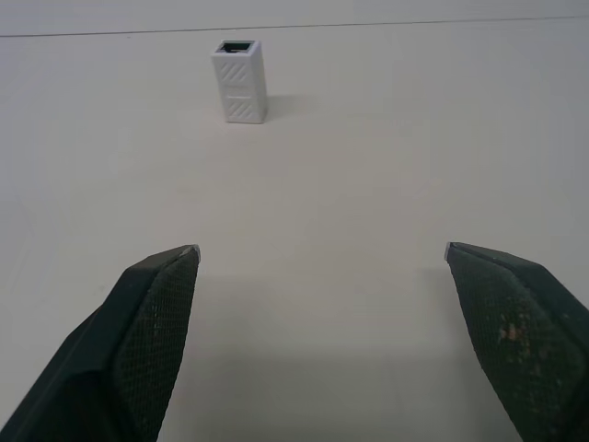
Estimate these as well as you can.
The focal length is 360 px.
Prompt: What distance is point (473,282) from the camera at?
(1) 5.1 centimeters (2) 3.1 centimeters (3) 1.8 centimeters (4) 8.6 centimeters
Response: 4

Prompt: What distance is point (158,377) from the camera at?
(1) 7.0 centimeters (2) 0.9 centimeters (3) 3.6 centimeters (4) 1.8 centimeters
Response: 1

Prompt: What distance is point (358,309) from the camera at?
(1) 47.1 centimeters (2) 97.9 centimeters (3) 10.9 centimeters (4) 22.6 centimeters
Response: 3

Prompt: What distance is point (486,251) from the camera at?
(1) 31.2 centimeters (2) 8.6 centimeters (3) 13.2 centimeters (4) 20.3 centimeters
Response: 2

